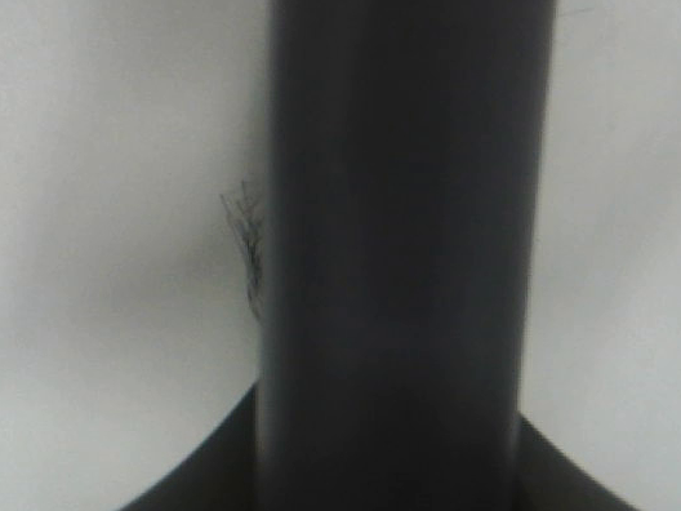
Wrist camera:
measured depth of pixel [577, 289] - 7.6 inches
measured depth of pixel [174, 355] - 6.5 inches
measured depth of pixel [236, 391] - 6.8 inches
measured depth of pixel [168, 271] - 6.2 inches
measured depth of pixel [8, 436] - 6.3 inches
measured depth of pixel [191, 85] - 5.7 inches
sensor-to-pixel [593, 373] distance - 8.0 inches
